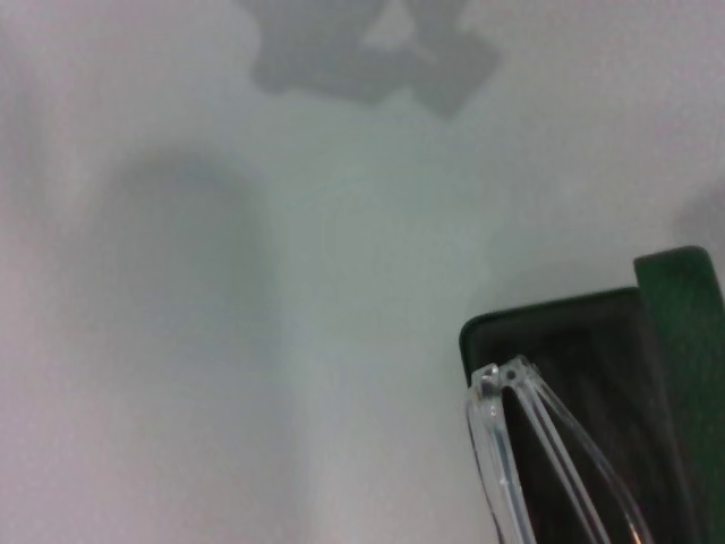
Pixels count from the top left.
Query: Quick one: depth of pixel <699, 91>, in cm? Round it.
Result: 25
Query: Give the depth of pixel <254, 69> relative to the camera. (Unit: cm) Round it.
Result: 29
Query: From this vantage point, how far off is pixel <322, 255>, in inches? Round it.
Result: 11
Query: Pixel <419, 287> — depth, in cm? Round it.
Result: 26
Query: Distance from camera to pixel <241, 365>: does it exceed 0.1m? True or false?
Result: True
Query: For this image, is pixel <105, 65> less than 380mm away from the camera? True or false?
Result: True
